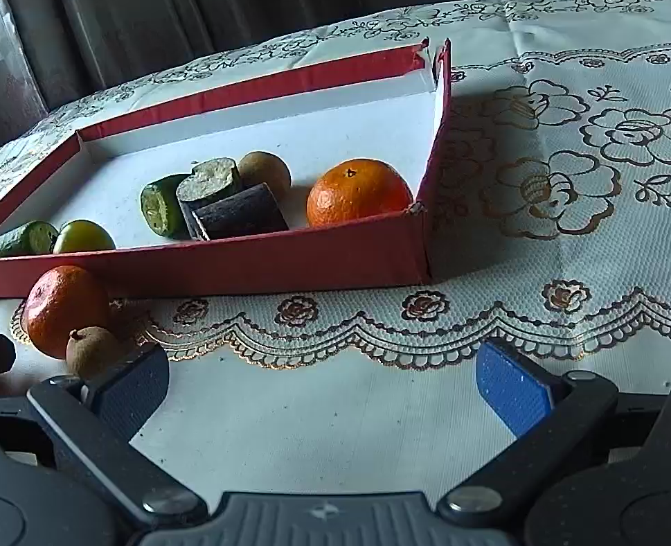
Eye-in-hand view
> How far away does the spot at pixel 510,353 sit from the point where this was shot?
12 centimetres
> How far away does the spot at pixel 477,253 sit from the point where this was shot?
20 centimetres
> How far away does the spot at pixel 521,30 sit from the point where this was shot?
40 centimetres
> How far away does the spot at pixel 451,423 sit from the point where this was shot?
15 centimetres
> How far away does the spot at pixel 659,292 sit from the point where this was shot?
16 centimetres
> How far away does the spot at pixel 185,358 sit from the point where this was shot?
20 centimetres
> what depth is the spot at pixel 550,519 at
5 centimetres
